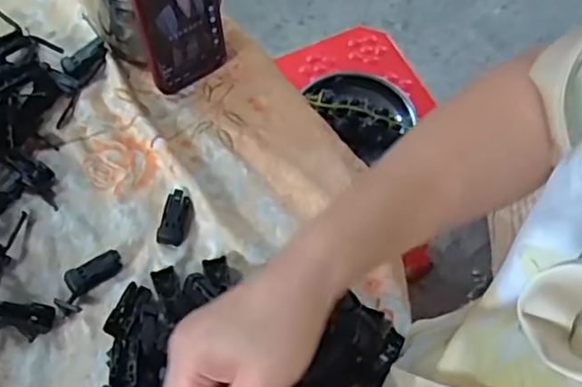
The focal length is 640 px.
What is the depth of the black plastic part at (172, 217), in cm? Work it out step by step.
Endpoints: (183, 190), (166, 246)
Actual span: about 5.0 cm
Span in pixels = sqrt((183 - 166)^2 + (246 - 190)^2) = 59 px
Depth = focal length * actual span / span in pixels = 640 * 5.0 / 59 = 54.2 cm
